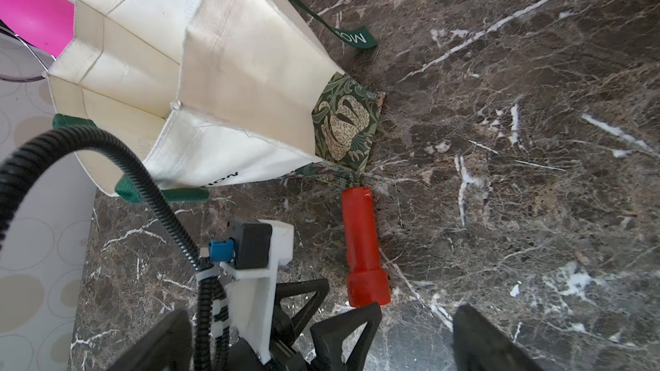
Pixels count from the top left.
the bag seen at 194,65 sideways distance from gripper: Left: 93mm.
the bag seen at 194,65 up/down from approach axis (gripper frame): Up: 54mm.
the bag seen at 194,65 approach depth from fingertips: 147mm.
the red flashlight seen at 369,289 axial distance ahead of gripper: 145mm.
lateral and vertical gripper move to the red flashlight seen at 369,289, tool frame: Right: 48mm; down: 153mm.
